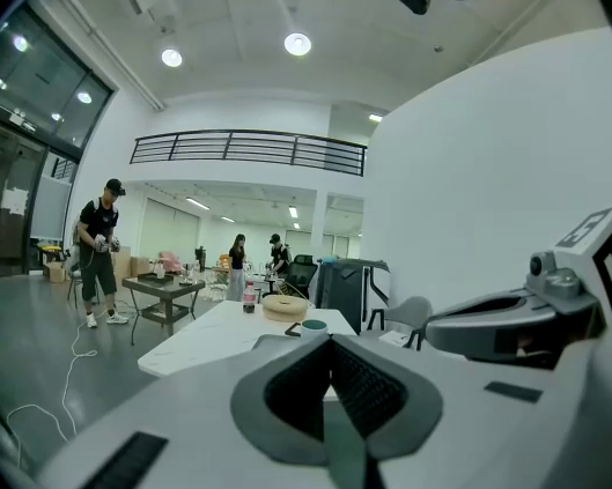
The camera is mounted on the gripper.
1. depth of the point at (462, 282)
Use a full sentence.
The z-distance from the camera to the point at (462, 282) is 87.9 centimeters.
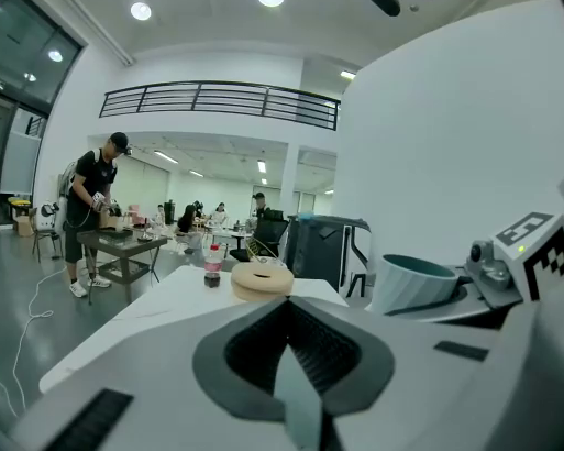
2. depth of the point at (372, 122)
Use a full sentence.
The z-distance from the camera to the point at (372, 122) is 176.3 centimeters.
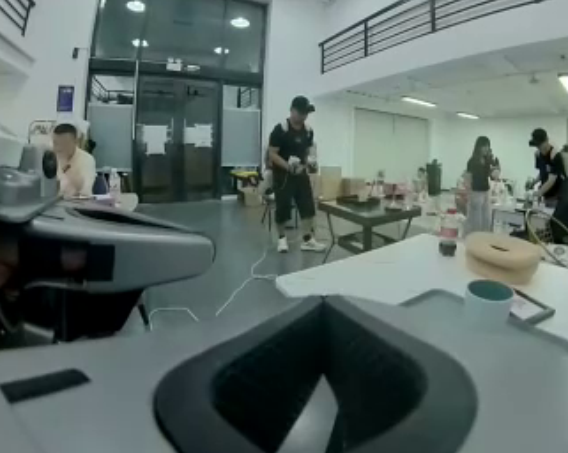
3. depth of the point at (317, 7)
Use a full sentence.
The z-distance from the camera to the point at (317, 7) is 513.3 centimeters.
